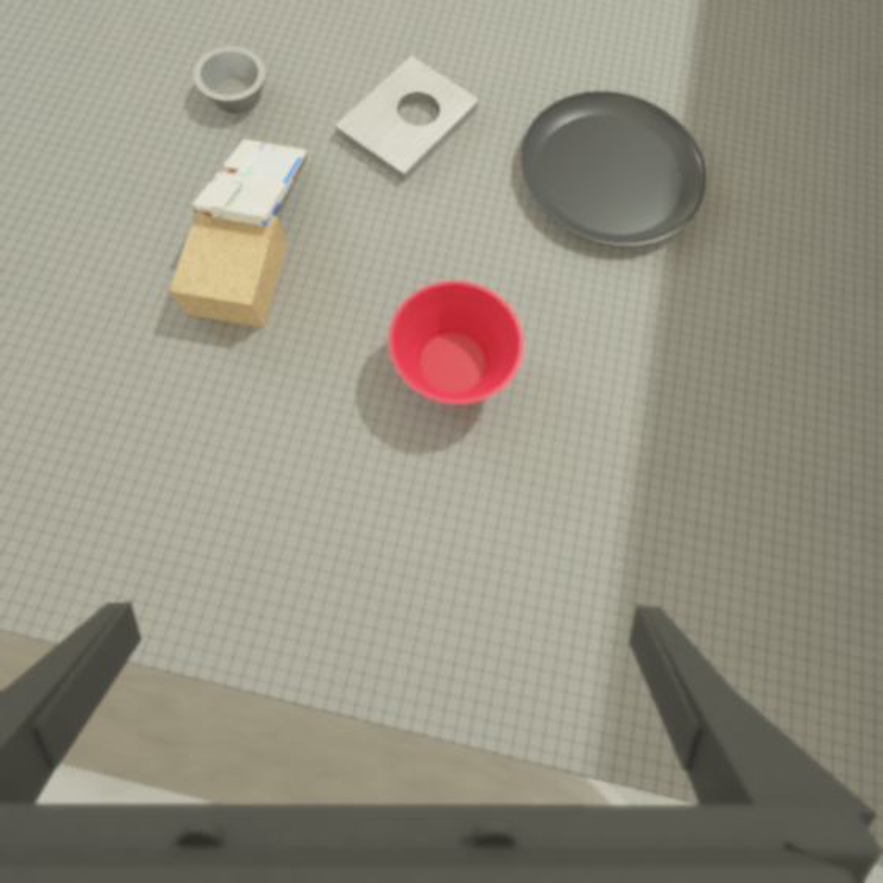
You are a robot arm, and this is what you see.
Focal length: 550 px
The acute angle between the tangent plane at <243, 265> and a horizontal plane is 0°.
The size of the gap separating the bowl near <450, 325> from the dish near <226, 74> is 21.4 cm.
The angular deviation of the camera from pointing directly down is 16°.
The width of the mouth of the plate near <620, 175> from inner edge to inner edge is 14.0 cm.
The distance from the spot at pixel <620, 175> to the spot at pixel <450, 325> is 19.0 cm.
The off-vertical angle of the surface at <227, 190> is 68°.
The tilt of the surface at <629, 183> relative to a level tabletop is 0°.
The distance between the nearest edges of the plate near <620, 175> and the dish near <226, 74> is 20.0 cm.
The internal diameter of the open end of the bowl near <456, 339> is 7.9 cm.
